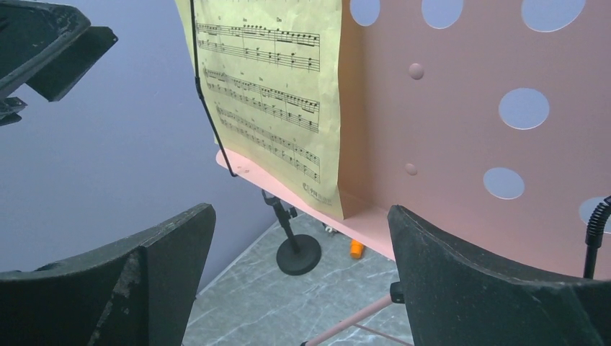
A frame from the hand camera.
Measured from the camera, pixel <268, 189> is 29.4 centimeters away.
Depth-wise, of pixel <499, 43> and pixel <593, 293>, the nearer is pixel <593, 293>.
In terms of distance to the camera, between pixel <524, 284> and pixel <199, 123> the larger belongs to pixel <199, 123>.
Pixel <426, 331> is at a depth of 10.0 centimeters.
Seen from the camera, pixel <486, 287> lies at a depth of 6.6 centimeters.
